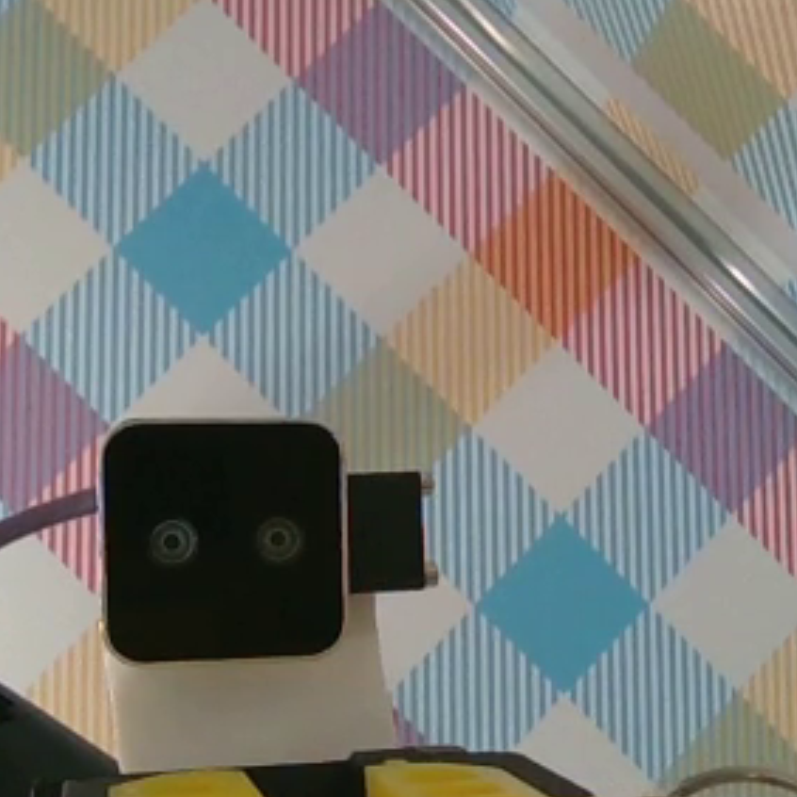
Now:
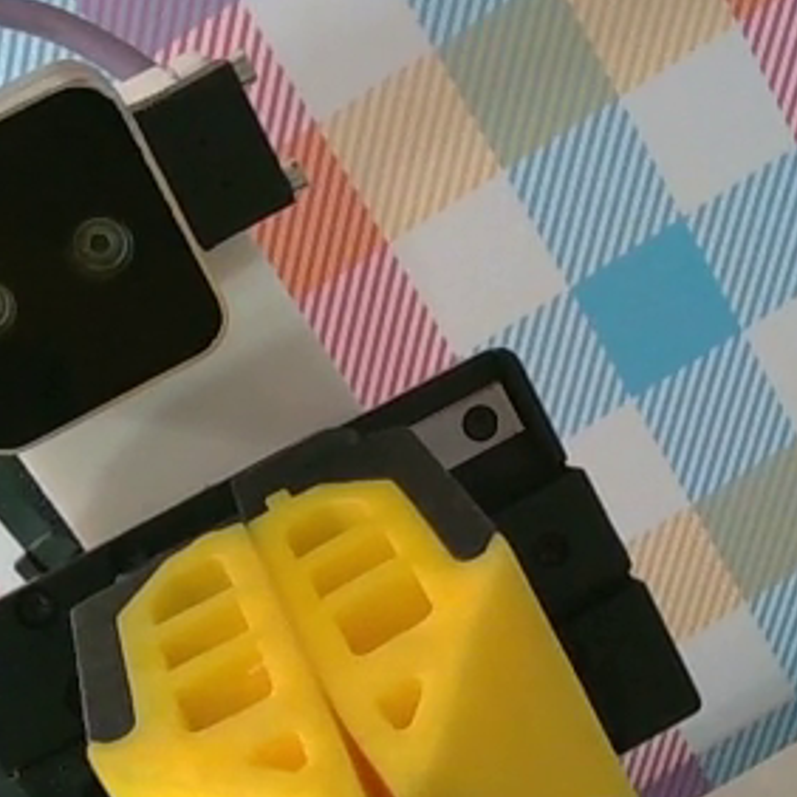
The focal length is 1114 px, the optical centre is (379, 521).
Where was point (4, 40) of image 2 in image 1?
out of view
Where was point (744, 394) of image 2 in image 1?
[670, 662]
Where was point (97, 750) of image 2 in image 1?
moved
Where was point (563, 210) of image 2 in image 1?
[449, 536]
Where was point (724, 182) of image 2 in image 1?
[589, 475]
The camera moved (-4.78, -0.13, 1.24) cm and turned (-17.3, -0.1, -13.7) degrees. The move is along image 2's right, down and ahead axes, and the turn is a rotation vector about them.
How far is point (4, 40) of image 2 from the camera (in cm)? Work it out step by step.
In image 1: out of view, so can't triangulate
Depth ≈ 67.7 cm
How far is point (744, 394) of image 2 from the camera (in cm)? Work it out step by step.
In image 1: (670, 662)
Lens distortion: small
With the camera's turn undone = (670, 662) rotated by (17.3, 0.1, 13.7) degrees = (670, 392)
Parallax in x = 670 − 744 = -74 px
Pixels from centre = 670 − 379 = 291 px
Depth = (focal length × move right − pixels from centre × move ahead) / parallax = (1114 × (-4.78) − 291 × 1.24) / (-74) = (-5324.92 − 360.84) / (-74) = -5685.76 / (-74) = 76.8 cm
